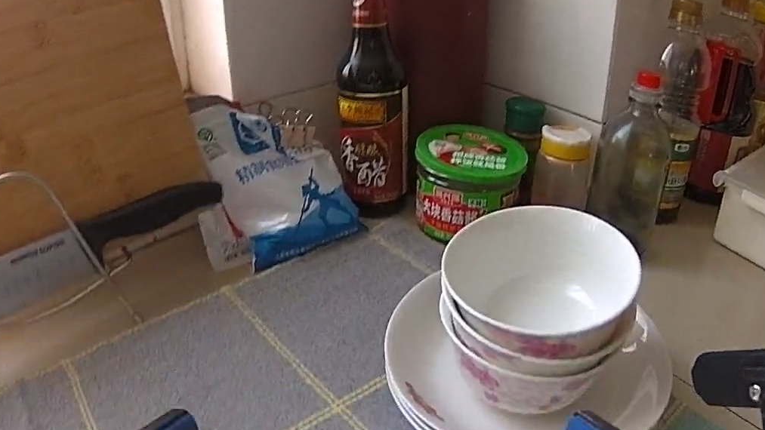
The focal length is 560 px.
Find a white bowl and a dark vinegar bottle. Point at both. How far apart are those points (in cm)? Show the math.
White bowl: pixel (541, 281), depth ≈ 33.6 cm
Dark vinegar bottle: pixel (373, 90), depth ≈ 48.4 cm
Offset across the image ≈ 20.1 cm
Depth offset = 48.4 − 33.6 = 14.8 cm
Total distance = √(offset across the image² + depth offset²) = √(20.1² + 14.8²) = 25.0 cm
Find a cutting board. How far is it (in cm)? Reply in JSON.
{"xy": [46, 69], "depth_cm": 35.9}
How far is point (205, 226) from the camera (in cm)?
49.3
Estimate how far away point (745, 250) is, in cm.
49.4
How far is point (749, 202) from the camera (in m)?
0.461
